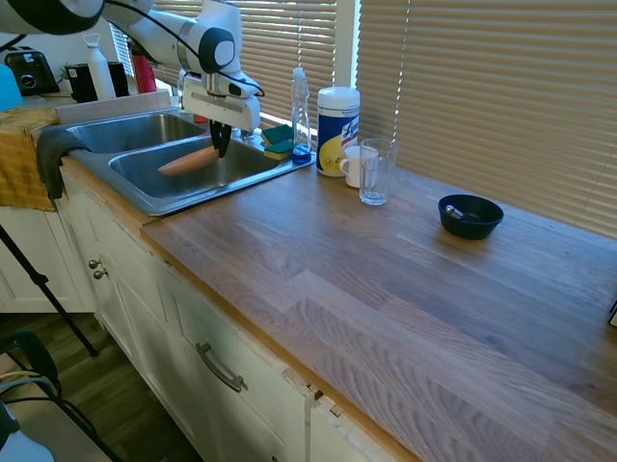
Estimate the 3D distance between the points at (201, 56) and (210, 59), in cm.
1.8
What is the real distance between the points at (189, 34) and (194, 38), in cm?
1.3
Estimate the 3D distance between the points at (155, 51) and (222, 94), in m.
0.16
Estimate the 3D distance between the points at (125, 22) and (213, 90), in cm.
30.1
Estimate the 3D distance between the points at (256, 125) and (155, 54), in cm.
25.0
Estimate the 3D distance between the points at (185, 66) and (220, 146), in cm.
23.6
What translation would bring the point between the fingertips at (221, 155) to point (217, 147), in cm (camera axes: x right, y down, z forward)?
-0.5, -1.5, -2.1
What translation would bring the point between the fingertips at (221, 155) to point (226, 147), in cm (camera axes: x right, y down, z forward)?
1.5, -1.7, -1.4
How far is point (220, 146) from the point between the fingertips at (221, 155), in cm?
3.1
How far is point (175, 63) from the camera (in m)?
0.74
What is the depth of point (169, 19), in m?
0.72
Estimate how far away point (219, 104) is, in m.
0.88
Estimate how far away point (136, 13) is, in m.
0.52
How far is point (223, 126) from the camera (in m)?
0.92
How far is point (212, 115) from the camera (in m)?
0.91
